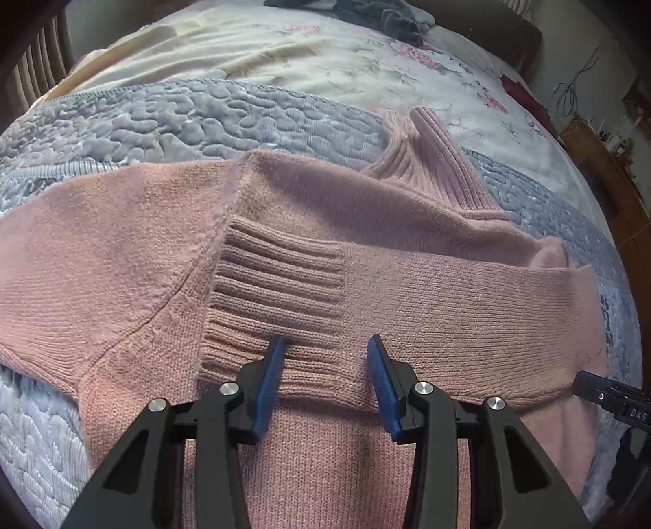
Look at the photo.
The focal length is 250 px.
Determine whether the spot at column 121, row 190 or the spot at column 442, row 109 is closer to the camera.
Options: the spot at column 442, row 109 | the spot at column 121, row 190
the spot at column 121, row 190
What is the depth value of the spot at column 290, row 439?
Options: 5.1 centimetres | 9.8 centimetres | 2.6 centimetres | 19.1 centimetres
9.8 centimetres
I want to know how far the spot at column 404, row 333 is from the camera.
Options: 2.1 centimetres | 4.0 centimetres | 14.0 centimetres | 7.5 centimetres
14.0 centimetres
